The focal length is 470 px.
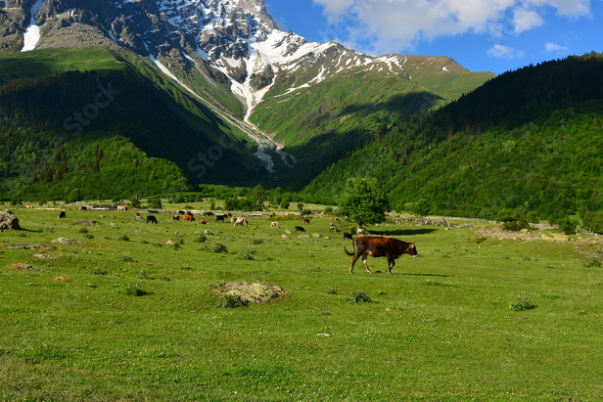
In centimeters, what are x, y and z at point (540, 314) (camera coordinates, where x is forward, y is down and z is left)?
(2728, 632, -1327)

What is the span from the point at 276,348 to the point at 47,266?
21284 mm

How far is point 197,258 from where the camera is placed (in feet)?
140

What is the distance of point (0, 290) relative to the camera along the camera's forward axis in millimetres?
24211

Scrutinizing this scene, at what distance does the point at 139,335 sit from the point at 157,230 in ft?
165

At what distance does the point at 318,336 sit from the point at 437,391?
640 centimetres

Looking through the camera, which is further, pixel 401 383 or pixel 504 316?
pixel 504 316

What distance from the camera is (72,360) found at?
15715 millimetres

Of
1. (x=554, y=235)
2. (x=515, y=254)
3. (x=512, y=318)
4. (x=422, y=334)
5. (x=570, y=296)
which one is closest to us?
(x=422, y=334)

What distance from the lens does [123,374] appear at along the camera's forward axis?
48.3 ft

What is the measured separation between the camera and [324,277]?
117 feet

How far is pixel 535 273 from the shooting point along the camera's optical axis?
46107 mm

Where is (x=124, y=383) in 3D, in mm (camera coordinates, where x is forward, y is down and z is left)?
(13877, 5413, 5248)

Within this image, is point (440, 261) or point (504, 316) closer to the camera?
point (504, 316)

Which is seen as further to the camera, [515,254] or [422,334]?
[515,254]

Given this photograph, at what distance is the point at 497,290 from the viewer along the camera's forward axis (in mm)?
34353

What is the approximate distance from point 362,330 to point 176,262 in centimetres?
2172

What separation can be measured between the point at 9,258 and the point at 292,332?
23.5 m

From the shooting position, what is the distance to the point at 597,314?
28.1 metres

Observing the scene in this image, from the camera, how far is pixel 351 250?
200ft

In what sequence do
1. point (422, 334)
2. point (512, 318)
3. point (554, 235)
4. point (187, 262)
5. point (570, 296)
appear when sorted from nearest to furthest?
point (422, 334) < point (512, 318) < point (570, 296) < point (187, 262) < point (554, 235)

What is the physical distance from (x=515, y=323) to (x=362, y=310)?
25.5 ft

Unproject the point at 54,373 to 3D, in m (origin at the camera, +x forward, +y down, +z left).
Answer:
(14.26, 5.29, 7.60)
